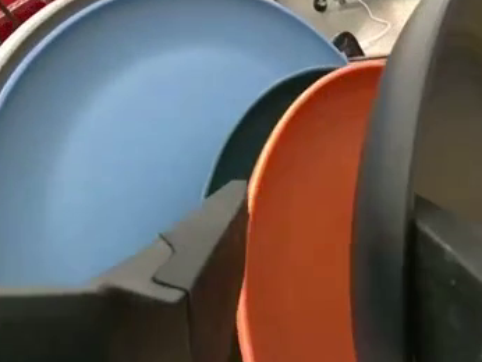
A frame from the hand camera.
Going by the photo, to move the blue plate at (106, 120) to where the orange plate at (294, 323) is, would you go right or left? right
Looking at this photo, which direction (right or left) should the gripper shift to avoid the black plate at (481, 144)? left
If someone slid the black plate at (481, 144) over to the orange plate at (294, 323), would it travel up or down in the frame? down
